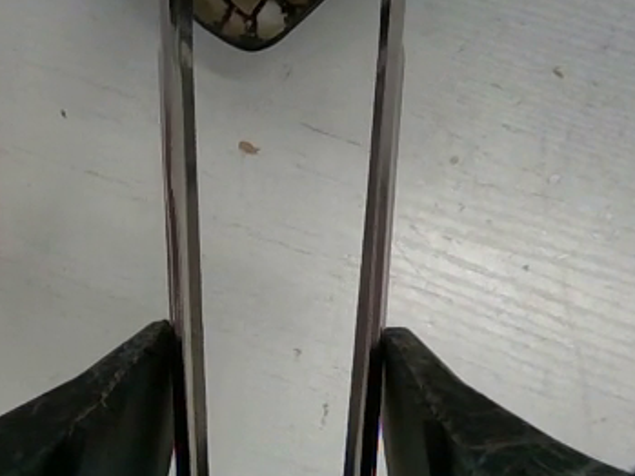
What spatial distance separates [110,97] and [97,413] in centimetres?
17.7

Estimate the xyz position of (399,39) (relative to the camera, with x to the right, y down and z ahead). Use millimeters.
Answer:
(27, -65, 237)

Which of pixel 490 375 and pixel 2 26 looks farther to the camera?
pixel 490 375

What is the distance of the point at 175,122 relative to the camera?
247 mm

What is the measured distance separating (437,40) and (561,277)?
0.10 metres

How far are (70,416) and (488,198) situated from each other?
187 millimetres

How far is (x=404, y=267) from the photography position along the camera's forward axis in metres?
0.26

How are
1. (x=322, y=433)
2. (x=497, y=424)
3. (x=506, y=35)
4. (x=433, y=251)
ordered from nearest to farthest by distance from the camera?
(x=497, y=424) < (x=506, y=35) < (x=433, y=251) < (x=322, y=433)

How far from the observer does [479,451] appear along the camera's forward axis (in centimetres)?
8.0

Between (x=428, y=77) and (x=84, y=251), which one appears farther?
(x=84, y=251)

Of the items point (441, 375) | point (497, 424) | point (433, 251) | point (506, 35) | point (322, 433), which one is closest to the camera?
point (497, 424)

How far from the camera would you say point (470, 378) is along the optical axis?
0.891 ft

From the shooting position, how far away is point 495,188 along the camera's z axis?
24.9 centimetres

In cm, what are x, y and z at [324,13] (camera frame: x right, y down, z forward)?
(0.2, -7.3, 23.6)

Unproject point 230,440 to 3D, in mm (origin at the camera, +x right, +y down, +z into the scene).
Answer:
(-36, 83, 289)

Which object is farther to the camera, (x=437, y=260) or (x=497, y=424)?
(x=437, y=260)

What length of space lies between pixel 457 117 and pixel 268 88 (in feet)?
0.21

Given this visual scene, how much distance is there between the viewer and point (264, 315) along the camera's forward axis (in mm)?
271

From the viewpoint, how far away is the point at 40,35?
24.6 cm

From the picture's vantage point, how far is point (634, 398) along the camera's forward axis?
269mm

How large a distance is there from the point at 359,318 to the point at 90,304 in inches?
4.11

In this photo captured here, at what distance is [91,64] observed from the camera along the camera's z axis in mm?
247

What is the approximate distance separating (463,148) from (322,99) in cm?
5.1
